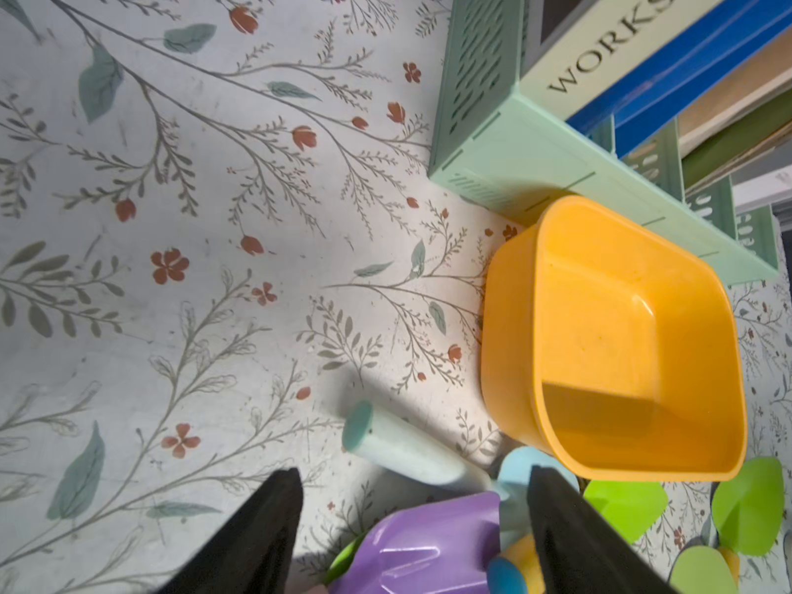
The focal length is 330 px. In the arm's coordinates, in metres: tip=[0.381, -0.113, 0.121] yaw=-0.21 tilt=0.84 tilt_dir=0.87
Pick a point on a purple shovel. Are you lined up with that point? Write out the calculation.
Purple shovel: pixel (424, 550)
Where the gripper would land if lowered vertically: (322, 436)
Error right in the picture ≈ 0.054 m
Error up in the picture ≈ -0.056 m
Picture right, in the arm's axes = (cos(yaw), sin(yaw)) = (cos(-0.21), sin(-0.21)) = (0.978, -0.208)
Picture up, in the arm's axes = (-sin(yaw), cos(yaw)) = (0.208, 0.978)
Move = error right · picture right + error up · picture up = 0.054 · (0.978, -0.208) + (-0.056) · (0.208, 0.978) = (0.041, -0.066) m
Goal = tip + move = (0.381, -0.113) + (0.041, -0.066) = (0.422, -0.179) m
Distance to move = √(0.041² + (-0.066)²) = 0.078 m
Lined up (within 0.02 m)? 0.078 ≥ 0.02, so no
